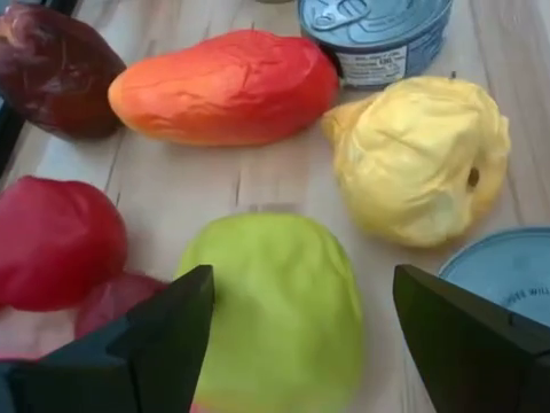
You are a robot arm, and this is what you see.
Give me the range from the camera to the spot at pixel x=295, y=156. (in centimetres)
21.0
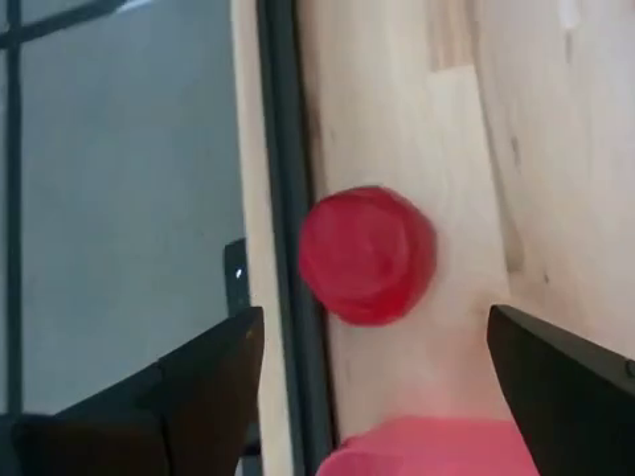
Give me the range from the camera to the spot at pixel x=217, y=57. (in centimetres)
131.2
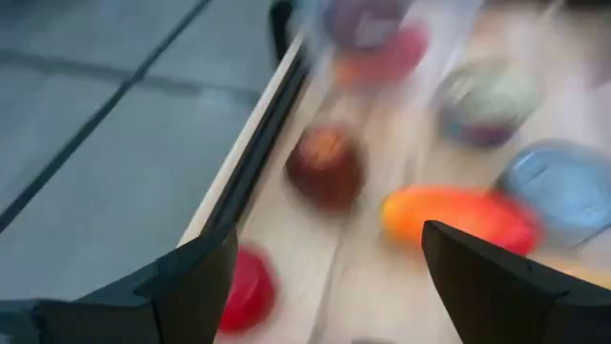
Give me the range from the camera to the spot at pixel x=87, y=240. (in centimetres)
124.0
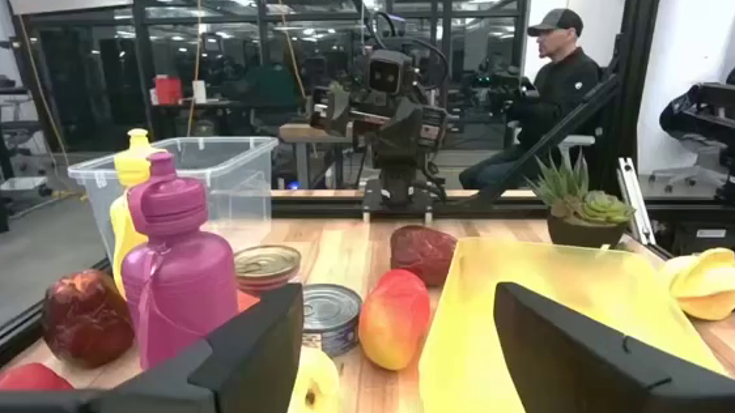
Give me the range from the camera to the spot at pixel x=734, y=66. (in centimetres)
351.8
